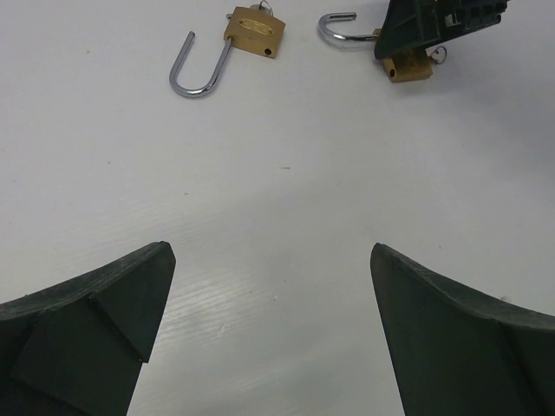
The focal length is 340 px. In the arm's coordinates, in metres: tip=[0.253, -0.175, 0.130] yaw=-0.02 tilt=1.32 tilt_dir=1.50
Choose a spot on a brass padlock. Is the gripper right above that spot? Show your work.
Brass padlock: pixel (255, 32)
Going straight down, the gripper lands at: (247, 297)
Error right in the picture ≈ -0.007 m (measured in the arm's xy plane; from this camera angle, the point appears right of the landing spot)
Error up in the picture ≈ 0.266 m
Picture right, in the arm's axes = (cos(yaw), sin(yaw)) = (cos(-0.02), sin(-0.02)) = (1.000, -0.020)
Picture up, in the arm's axes = (-sin(yaw), cos(yaw)) = (0.020, 1.000)
Move = error right × picture right + error up × picture up = -0.007 × (1.000, -0.020) + 0.266 × (0.020, 1.000) = (-0.002, 0.266) m
Goal = tip + move = (0.253, -0.175) + (-0.002, 0.266) = (0.251, 0.091) m
Distance to move = √((-0.002)² + 0.266²) = 0.266 m
Lined up (within 0.02 m)? 0.266 ≥ 0.02, so no
